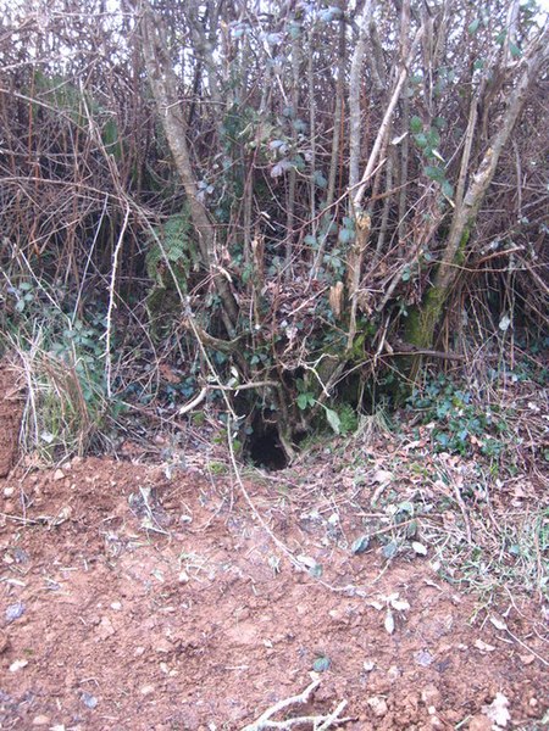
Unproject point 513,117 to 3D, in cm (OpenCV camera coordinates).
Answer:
(125, -130, 360)

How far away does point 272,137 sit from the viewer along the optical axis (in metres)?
3.70

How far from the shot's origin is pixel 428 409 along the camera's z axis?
13.6 ft

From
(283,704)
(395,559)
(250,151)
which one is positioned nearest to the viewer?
(283,704)

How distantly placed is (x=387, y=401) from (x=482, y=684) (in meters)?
1.91

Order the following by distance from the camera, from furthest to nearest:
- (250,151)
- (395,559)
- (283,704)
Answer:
(250,151) > (395,559) > (283,704)

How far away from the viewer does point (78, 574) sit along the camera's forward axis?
312 centimetres

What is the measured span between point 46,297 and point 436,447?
2617 mm

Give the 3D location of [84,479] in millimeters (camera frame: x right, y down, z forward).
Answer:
(-973, 585, 3518)

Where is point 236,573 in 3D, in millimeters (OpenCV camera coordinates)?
(-177, 960, 3166)

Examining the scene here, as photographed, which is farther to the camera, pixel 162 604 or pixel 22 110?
pixel 22 110

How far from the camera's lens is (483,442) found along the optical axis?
3906mm

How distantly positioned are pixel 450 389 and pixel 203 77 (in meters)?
2.45

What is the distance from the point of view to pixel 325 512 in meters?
3.57

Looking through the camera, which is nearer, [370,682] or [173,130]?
[370,682]

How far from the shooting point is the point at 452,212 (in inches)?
154

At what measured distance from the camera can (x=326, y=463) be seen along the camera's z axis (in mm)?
4020

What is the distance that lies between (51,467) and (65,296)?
1322 millimetres

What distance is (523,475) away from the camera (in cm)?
388

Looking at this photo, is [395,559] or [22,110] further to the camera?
[22,110]

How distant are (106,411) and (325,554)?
58.8 inches

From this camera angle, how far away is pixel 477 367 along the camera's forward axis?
4.34 metres

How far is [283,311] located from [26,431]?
1558mm
